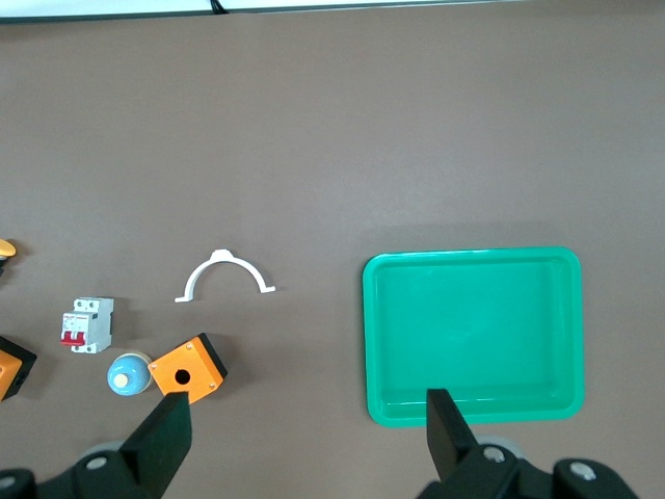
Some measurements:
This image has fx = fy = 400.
Question: When packing a bag, which of the orange box near (192,368) or the green tray near (481,324) is the less bulky item to fit in?
Answer: the orange box

Question: Photographed from the same distance, which would take up fewer pixels in the image, the green tray near (481,324) or the breaker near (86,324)?
Answer: the breaker

